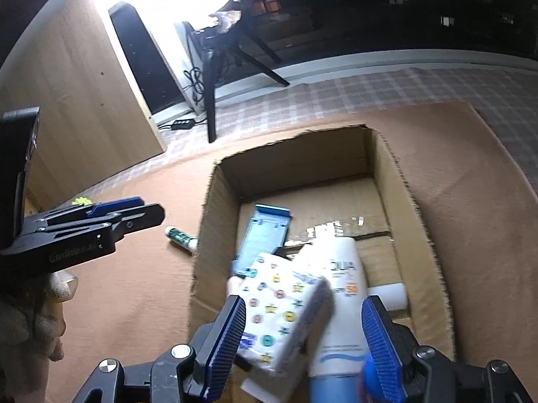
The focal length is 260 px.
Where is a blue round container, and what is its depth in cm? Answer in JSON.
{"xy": [367, 379], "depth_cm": 14.7}
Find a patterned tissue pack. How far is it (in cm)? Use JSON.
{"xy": [284, 313], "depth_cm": 16.2}
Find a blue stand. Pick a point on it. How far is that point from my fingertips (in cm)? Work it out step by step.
Where the fingertips would meet: pixel (304, 305), depth ~ 12.9 cm
Blue stand: pixel (263, 236), depth ~ 25.1 cm
Ahead = object depth - fingertip depth = 25.1 - 12.9 = 12.2 cm
Right of the fingertips ~ -3.8 cm
Down from the fingertips ~ -3.3 cm
Distance = sqrt(ahead**2 + right**2 + down**2) = sqrt(12.2**2 + (-3.8)**2 + (-3.3)**2) = 13.2 cm
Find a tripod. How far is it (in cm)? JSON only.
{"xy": [212, 79], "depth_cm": 35.6}
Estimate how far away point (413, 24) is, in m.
0.38
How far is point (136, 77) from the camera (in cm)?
42.3
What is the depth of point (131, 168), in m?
0.45
